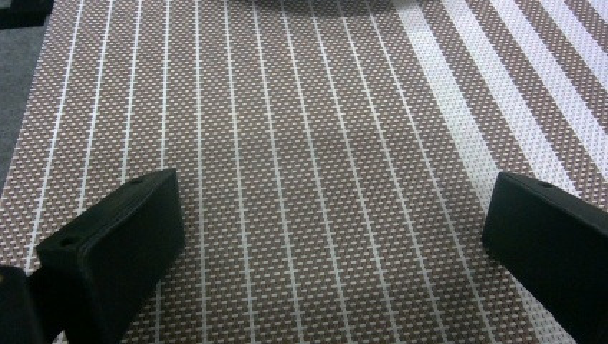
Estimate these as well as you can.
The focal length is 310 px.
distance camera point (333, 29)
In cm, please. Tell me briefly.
Along the camera's viewing axis, point (333, 29) is 13.4 centimetres out.
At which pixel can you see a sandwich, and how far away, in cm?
I can't find the sandwich in this picture.
